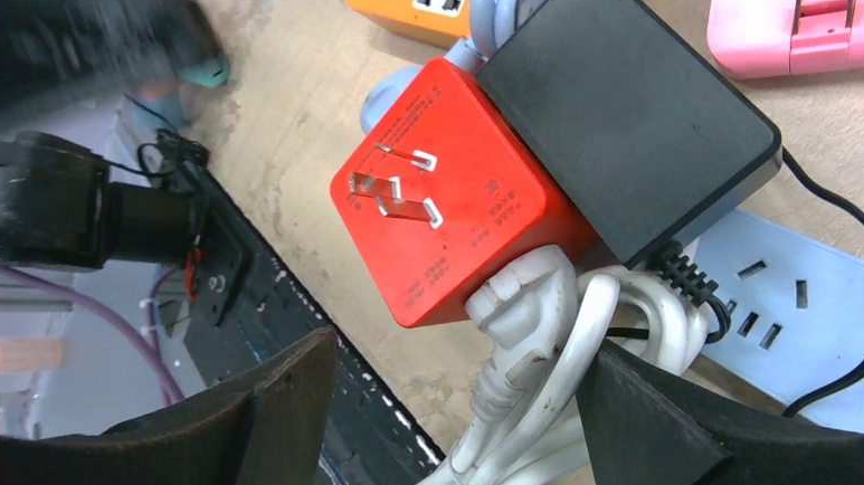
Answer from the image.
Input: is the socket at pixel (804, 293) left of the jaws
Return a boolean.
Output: False
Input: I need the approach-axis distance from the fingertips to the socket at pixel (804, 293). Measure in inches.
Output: The socket at pixel (804, 293): 0.5 in.
